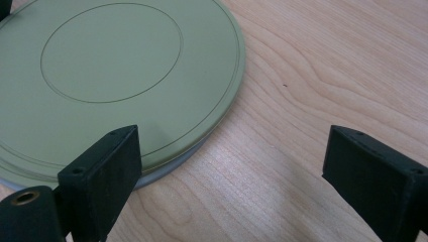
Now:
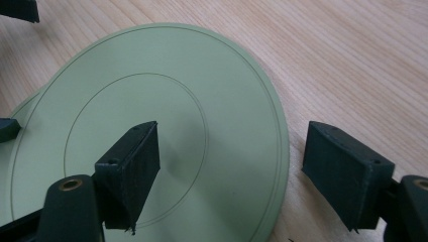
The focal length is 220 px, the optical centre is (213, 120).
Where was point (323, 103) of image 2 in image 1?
[293, 15]
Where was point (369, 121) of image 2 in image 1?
[323, 24]
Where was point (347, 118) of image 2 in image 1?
[310, 23]
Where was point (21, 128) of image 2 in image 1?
moved
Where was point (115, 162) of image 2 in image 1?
on the gripper
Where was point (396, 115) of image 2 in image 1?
[337, 22]
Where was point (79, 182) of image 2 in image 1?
on the gripper
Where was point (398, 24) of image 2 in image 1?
out of view
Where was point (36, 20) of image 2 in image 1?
out of view
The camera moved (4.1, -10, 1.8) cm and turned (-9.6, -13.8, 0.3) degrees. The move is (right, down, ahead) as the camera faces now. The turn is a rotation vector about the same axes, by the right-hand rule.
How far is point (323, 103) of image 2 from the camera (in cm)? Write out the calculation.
In image 1: (293, 15)
Lens distortion: small
Without the rotation = (293, 15) rotated by (9.6, 13.8, -0.3) degrees = (374, -55)
Parallax in y = -55 - 103 = -158 px
Pixels from centre = -55 - 120 = -175 px
Depth = (focal length * move down - pixels from centre * move ahead) / parallax = (220 * (-10) - (-175) * 1.8) / (-158) = (-2200 - (-315)) / (-158) = -1885 / (-158) = 11.9 cm
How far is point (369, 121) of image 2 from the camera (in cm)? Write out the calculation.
In image 1: (323, 24)
Lens distortion: small
Without the rotation = (323, 24) rotated by (9.6, 13.8, -0.3) degrees = (417, -49)
Parallax in y = -49 - 121 = -170 px
Pixels from centre = -49 - 120 = -169 px
Depth = (focal length * move down - pixels from centre * move ahead) / parallax = (220 * (-10) - (-169) * 1.8) / (-170) = (-2200 - (-304.2)) / (-170) = -1895.8 / (-170) = 11.2 cm
